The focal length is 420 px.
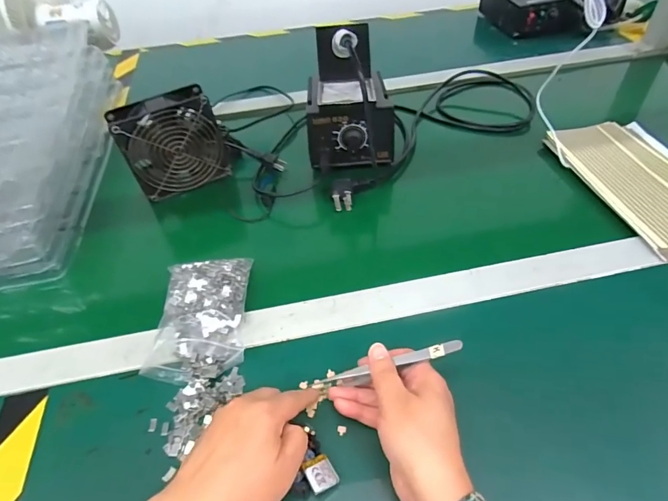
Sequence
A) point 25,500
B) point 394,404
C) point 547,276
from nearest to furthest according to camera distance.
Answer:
point 394,404, point 25,500, point 547,276

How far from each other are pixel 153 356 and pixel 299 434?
0.17 metres

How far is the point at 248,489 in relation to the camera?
26.0 centimetres

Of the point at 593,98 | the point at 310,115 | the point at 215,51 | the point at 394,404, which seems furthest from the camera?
the point at 215,51

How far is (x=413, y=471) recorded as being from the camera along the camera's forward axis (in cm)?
26.3

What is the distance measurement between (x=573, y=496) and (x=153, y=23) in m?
2.15

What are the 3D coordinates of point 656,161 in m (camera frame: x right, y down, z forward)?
(0.435, -0.120, 0.563)

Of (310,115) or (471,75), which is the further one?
(471,75)

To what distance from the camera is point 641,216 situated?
49.8 centimetres

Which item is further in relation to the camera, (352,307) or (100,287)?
(100,287)

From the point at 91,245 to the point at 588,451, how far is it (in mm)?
640

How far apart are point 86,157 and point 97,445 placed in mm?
428

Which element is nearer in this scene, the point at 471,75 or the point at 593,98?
the point at 471,75

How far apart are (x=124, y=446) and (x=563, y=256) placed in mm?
466

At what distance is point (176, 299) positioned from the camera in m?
0.43

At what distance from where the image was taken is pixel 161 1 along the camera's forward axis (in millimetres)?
1770

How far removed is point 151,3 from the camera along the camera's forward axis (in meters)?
1.77

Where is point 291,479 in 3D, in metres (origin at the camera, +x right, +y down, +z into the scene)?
(-0.029, 0.155, 0.281)

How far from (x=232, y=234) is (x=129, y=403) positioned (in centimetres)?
34.3

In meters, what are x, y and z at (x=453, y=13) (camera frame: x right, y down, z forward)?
(0.288, -0.572, 1.007)

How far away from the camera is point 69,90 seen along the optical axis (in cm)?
60.9

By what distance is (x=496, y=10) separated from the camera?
91.6cm

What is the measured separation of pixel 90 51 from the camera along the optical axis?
0.71m
